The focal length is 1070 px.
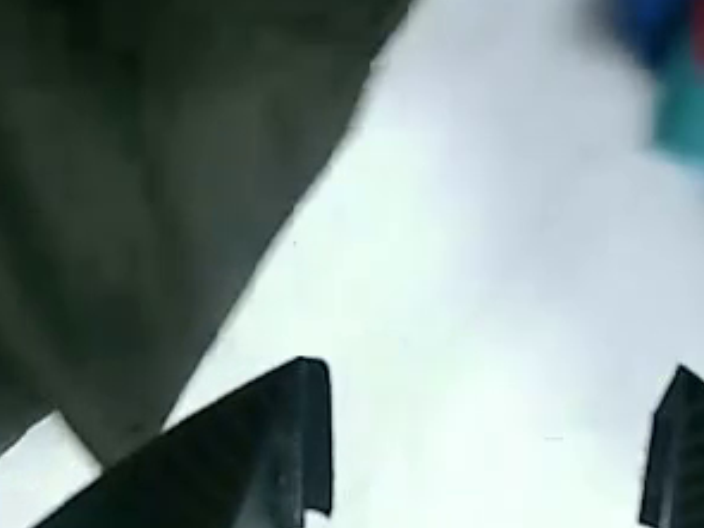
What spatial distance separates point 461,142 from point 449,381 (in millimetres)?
47

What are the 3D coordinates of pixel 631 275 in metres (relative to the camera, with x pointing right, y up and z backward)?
(0.054, -0.002, -0.208)

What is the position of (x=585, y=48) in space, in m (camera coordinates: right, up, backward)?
(0.042, 0.039, -0.193)

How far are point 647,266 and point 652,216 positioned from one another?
0.033 feet

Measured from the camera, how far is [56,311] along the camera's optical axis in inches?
7.46

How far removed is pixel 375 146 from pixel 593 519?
92 mm

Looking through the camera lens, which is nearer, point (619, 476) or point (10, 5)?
point (10, 5)

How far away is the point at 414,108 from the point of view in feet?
0.628

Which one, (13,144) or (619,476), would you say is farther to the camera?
(619,476)

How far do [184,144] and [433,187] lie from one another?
45mm

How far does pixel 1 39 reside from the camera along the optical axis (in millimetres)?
177

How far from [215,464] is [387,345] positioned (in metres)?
0.092

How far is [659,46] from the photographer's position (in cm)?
17.7

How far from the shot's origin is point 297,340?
200 mm

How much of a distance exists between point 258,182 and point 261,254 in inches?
0.52

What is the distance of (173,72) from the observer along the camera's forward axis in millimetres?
182

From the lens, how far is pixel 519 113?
195mm

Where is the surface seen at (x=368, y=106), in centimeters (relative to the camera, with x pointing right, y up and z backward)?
(0.3, 2.8, -19.0)

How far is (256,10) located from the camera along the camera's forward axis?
0.593ft

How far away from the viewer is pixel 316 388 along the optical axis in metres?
0.132
